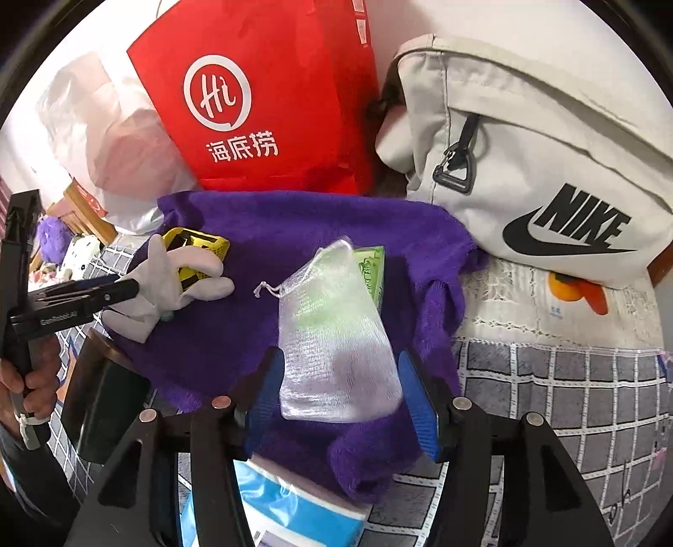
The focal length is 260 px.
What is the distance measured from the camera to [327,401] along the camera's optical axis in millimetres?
149

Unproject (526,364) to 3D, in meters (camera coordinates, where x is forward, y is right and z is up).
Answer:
(0.149, 0.136, -0.057)

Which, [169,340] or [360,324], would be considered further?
[169,340]

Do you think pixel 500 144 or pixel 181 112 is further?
pixel 181 112

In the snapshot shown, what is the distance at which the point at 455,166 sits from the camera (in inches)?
6.59

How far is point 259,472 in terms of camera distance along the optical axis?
0.097m

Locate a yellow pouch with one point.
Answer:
[200,241]

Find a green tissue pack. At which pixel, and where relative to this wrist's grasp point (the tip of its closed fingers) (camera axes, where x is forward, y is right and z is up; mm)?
[372,269], offset (54, 21, 48)

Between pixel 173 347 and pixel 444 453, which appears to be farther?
pixel 173 347

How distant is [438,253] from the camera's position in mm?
174

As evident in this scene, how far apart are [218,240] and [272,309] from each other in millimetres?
102

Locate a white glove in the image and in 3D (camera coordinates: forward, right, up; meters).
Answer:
(168, 282), at (0.200, -0.159, 0.004)

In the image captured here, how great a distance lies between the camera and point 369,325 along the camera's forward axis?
15.0 centimetres

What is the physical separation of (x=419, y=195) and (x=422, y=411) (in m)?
0.175

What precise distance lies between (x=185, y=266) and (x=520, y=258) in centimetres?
30.0

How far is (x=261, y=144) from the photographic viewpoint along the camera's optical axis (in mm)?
208

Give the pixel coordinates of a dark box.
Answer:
(105, 400)

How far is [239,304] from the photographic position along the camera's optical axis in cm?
21.9

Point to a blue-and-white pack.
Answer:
(295, 518)

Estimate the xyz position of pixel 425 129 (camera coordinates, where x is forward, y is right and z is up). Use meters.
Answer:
(0.170, 0.065, 0.124)

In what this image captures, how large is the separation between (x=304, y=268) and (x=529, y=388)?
0.192 m

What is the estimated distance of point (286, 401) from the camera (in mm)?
163

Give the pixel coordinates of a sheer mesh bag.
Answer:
[332,337]
